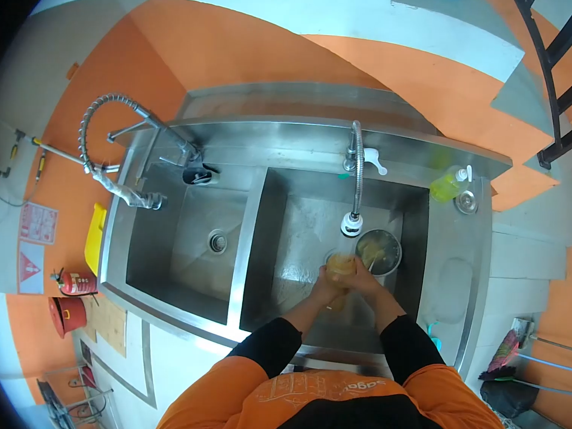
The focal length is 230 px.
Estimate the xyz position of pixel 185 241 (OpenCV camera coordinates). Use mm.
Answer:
(-509, 132, 1079)

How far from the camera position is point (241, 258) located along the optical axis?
66.1 centimetres

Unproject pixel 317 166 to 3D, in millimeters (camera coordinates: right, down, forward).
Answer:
(94, -145, 684)

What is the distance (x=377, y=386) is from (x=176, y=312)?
2.192 ft

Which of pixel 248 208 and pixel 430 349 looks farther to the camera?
pixel 248 208

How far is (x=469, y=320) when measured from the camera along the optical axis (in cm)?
46.1

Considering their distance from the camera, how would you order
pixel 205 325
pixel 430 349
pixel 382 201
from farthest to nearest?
pixel 382 201
pixel 205 325
pixel 430 349

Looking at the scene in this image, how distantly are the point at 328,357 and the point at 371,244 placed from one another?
1.503 feet

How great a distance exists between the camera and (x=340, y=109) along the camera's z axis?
168.1 centimetres

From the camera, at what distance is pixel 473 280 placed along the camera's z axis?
1.600ft

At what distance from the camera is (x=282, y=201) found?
3.141ft

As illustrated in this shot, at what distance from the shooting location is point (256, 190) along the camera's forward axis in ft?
2.305

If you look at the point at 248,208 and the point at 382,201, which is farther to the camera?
the point at 382,201

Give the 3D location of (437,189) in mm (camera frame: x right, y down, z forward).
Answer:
(418, -74, 543)

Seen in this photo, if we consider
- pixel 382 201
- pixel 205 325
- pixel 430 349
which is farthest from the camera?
pixel 382 201

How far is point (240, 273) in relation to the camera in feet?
2.155

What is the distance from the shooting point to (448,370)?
25.5 cm

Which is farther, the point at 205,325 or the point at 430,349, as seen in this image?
the point at 205,325

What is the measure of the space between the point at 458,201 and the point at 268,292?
2.482 ft

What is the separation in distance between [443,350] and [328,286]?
0.414 m

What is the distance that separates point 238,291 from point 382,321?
408 millimetres

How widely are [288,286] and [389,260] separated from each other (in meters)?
0.415

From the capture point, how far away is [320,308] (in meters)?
0.537
